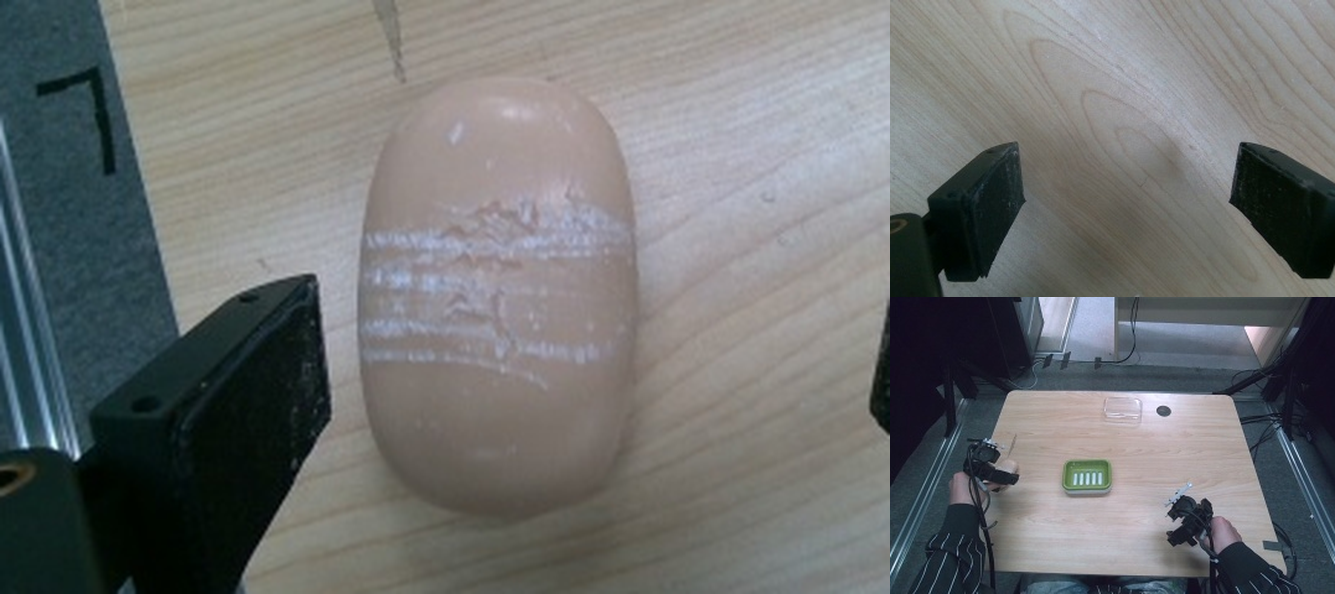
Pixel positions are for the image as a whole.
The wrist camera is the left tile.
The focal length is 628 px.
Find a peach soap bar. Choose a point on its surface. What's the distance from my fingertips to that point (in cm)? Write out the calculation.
Where the fingertips would meet: at (589, 336), depth ≈ 11.4 cm
Peach soap bar: at (499, 292), depth ≈ 11.9 cm
Ahead = object depth - fingertip depth = 11.9 - 11.4 = 0.5 cm
Right of the fingertips ≈ -1.7 cm
Down from the fingertips ≈ -0.8 cm
Distance = √(ahead² + right² + down²) = √(0.5² + (-1.7)² + (-0.8)²) = 1.9 cm
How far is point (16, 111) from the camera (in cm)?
91.4
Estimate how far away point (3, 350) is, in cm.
87.7
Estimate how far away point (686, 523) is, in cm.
13.8
